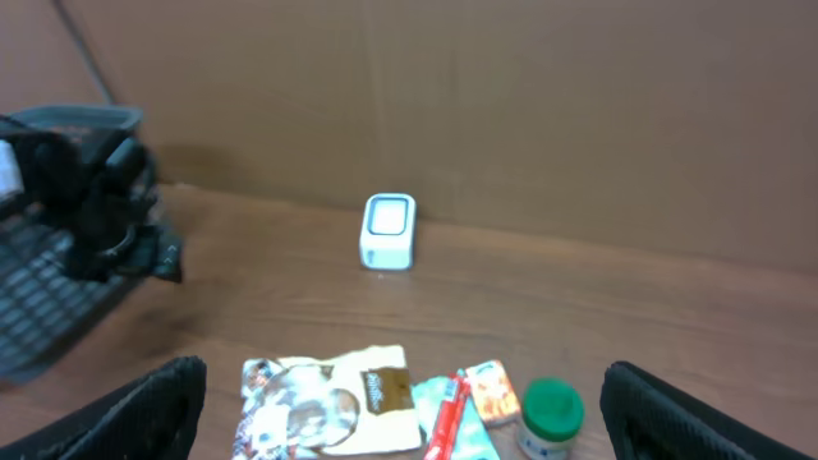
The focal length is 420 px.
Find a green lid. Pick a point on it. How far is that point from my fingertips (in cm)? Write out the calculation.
Where the fingertips would meet: pixel (404, 380), depth ≈ 9.5 cm
Green lid: pixel (552, 401), depth ≈ 45.5 cm
Ahead = object depth - fingertip depth = 45.5 - 9.5 = 36.0 cm
Right of the fingertips ≈ 16.3 cm
Down from the fingertips ≈ 15.7 cm
Distance = √(ahead² + right² + down²) = √(36.0² + 16.3² + 15.7²) = 42.5 cm
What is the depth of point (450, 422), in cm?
49.6
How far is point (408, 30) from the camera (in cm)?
65.1
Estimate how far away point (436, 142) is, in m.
0.758
